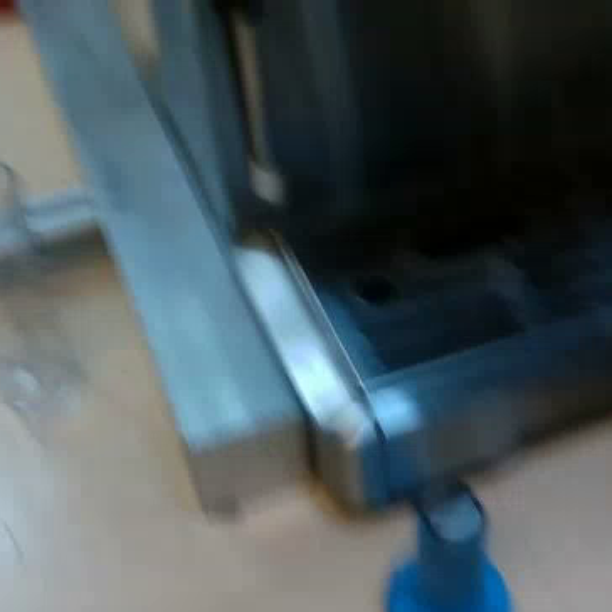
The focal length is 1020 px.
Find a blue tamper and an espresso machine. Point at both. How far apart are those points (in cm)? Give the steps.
Blue tamper: at (448, 597), depth ≈ 38.9 cm
Espresso machine: at (500, 219), depth ≈ 48.3 cm
Difference across the image ≈ 16.9 cm
Depth difference = 48.3 - 38.9 = 9.4 cm
Distance = sqrt(difference across the image^2 + depth difference^2) = sqrt(16.9^2 + 9.4^2) = 19.3 cm
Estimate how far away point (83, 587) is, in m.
0.446
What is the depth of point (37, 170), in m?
0.637
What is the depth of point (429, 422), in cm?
42.2
